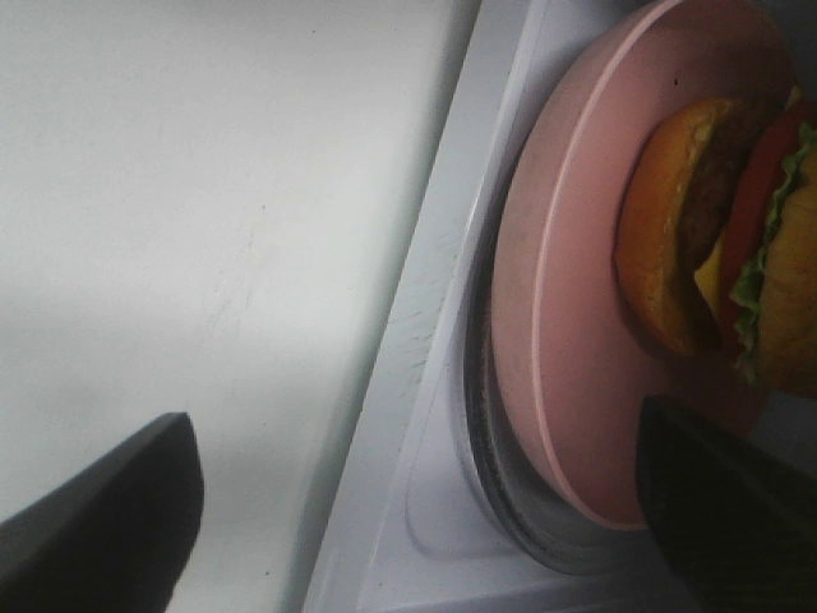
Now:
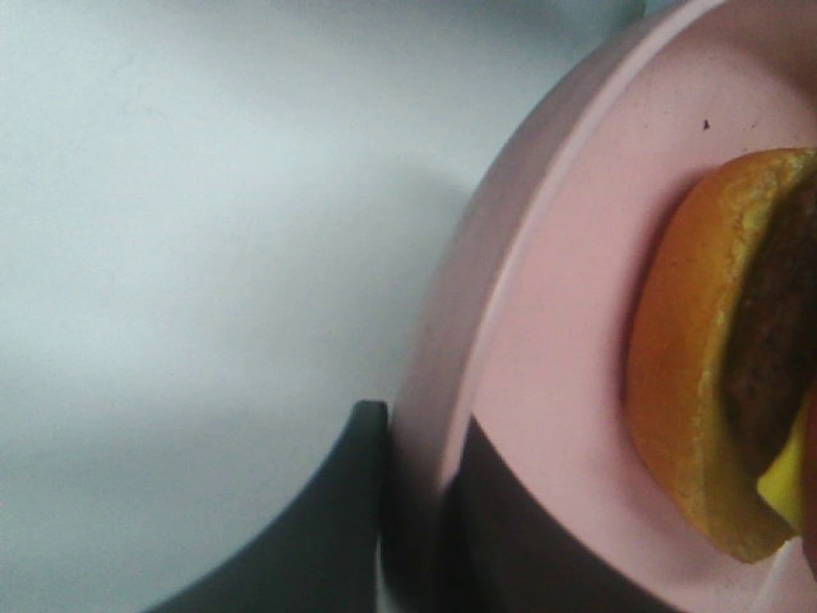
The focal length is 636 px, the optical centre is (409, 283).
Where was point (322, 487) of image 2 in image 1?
on the gripper
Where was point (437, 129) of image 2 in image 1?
[189, 142]
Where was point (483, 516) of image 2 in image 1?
on the gripper
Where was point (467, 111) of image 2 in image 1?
[244, 116]
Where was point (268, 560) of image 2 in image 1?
on the gripper
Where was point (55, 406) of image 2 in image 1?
out of view
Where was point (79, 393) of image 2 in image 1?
out of view
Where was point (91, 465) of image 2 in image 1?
out of view
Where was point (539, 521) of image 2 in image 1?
on the gripper
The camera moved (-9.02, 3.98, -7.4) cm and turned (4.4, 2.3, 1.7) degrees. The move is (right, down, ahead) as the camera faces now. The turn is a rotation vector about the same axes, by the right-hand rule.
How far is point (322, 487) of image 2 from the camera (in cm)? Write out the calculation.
In image 1: it moves with the camera, so can't triangulate
Depth by eye ≈ 8.6 cm
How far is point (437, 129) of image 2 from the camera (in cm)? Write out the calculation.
In image 1: (189, 142)
Lens distortion: small
Without the rotation = (189, 142) rotated by (-4.4, -2.3, -1.7) degrees = (160, 198)
Disparity in x = 160 - 437 = -277 px
Pixels from centre = 160 - 409 = -249 px
Depth = (focal length × move right - pixels from centre × move ahead) / disparity = (636 × (-9.02) - (-249) × (-7.4)) / (-277) = (-5736.72 - 1842.6) / (-277) = -7579.32 / (-277) = 27.4 cm
